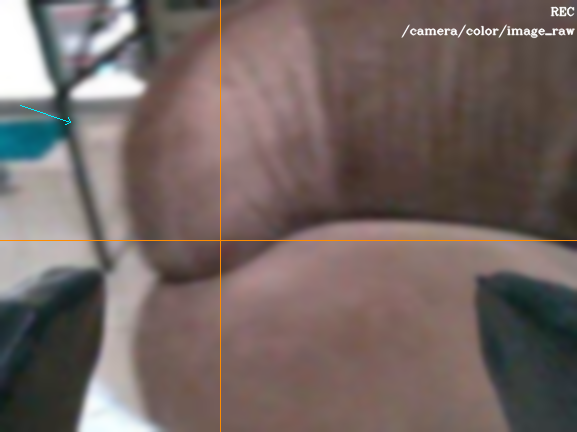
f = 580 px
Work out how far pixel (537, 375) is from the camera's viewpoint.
~8.5 centimetres.
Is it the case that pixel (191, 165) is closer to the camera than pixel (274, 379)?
No.
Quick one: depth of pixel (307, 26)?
~82.6 centimetres.
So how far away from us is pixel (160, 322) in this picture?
~72.8 centimetres.
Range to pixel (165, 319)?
~72.6 centimetres.
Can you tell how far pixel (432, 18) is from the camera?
~81.5 centimetres.
